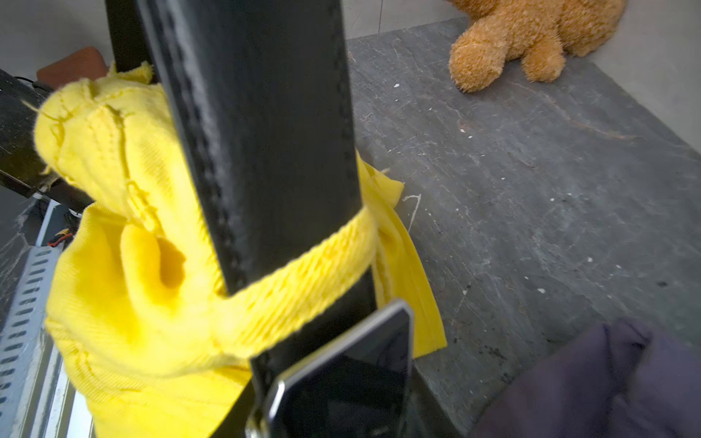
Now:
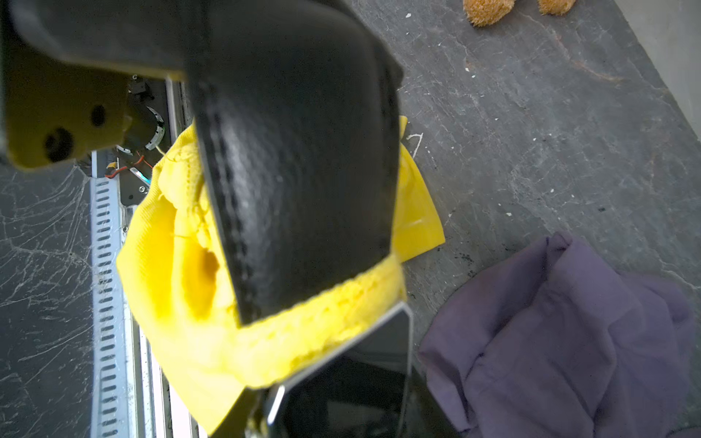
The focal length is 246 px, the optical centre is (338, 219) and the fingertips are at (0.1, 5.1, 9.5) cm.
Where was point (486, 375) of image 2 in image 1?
out of view
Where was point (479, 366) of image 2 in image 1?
out of view
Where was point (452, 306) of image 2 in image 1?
[486, 430]
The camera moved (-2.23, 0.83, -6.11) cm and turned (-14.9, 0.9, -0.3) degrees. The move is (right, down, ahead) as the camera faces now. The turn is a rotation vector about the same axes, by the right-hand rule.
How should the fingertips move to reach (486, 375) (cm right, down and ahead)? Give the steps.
Same point in image 1: out of view, so can't triangulate
Depth by eye ≈ 26.7 cm
Right of the camera ≈ 16.2 cm
Down from the camera ≈ 15.9 cm
Offset = (right, down, depth) - fingertips = (16.2, 15.9, 26.7) - (0.1, 5.1, 9.5) = (16.1, 10.8, 17.2) cm
Between the fingers? no
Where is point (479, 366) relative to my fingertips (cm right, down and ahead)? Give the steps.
Same point in image 1: out of view, so can't triangulate
Depth by eye ≈ 27.3 cm
Right of the camera ≈ 15.9 cm
Down from the camera ≈ 15.3 cm
Offset = (right, down, depth) - fingertips = (15.9, 15.3, 27.3) - (0.1, 5.1, 9.5) = (15.8, 10.2, 17.8) cm
Between the fingers? no
